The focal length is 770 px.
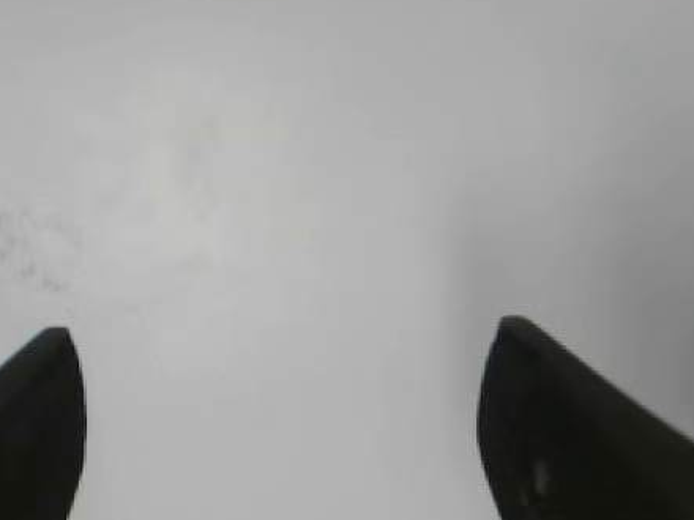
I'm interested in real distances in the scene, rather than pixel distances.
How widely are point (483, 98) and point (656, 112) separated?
0.08 m

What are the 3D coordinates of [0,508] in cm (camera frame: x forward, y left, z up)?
(8.6, 3.9, -2.8)

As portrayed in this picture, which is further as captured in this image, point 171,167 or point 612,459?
point 171,167

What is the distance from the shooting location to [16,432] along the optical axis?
3.54 inches

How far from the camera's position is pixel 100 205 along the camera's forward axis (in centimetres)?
36.9

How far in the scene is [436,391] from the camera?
369mm

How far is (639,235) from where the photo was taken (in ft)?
1.18

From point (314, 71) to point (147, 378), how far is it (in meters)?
0.17

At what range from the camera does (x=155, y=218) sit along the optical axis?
0.37 meters

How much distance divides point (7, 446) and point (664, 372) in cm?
33.2

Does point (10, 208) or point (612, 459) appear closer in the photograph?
point (612, 459)

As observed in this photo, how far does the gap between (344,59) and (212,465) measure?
0.20 m

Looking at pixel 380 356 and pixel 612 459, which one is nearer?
pixel 612 459

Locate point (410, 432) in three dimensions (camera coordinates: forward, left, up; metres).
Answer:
(0.371, -0.030, -0.081)

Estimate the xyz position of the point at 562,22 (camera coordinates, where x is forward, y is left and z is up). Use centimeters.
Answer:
(35.6, -9.7, 10.8)

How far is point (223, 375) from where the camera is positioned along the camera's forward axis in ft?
1.22

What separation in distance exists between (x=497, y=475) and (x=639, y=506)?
0.131ft

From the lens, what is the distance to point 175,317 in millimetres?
371

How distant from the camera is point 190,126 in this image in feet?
1.20

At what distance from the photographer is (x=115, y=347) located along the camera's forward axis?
37.3 centimetres
